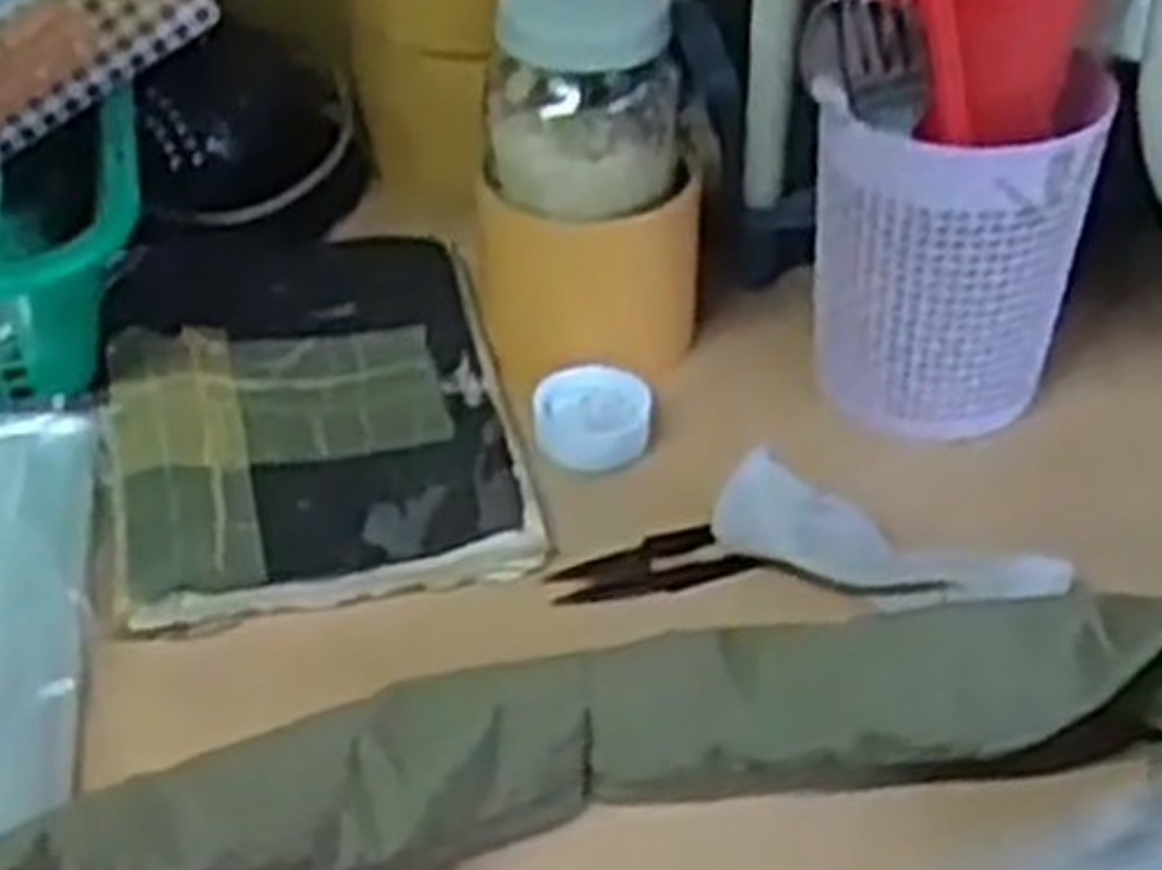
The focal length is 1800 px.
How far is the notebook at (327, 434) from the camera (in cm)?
65.3
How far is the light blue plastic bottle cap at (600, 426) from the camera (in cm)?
64.1
